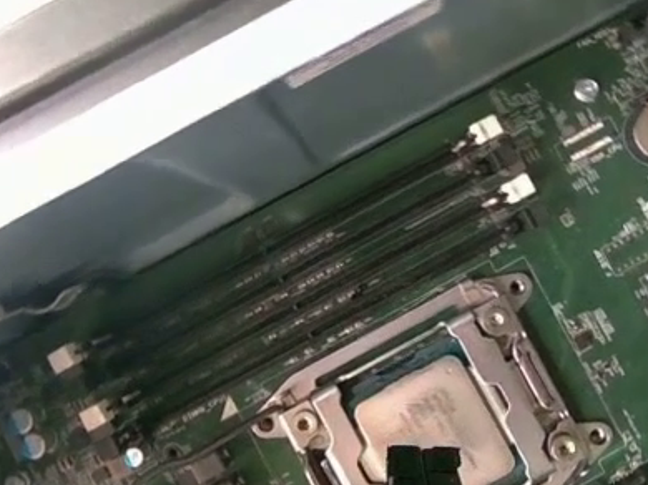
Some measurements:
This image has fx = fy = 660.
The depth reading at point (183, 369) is 221 mm.
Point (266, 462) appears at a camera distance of 220 mm.
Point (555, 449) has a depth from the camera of 204 mm.
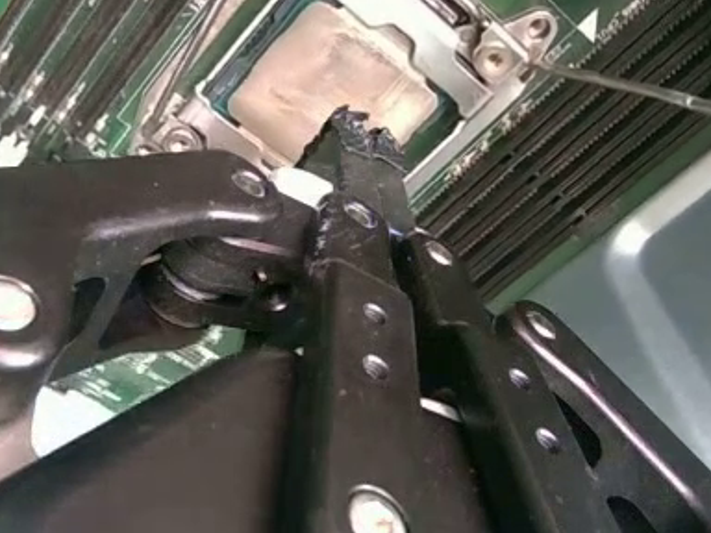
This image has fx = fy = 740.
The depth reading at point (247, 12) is 175 mm.
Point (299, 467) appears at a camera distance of 69 mm.
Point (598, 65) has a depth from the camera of 191 mm.
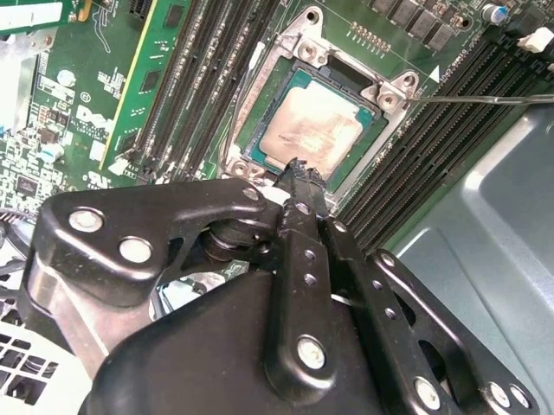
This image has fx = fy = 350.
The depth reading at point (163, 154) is 187 mm.
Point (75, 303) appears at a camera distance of 62 mm.
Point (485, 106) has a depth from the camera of 173 mm.
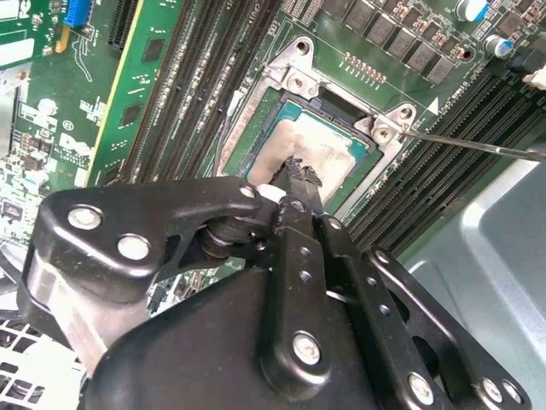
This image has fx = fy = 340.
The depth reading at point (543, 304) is 132 mm.
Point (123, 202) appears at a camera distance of 78 mm.
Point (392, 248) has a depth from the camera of 199 mm.
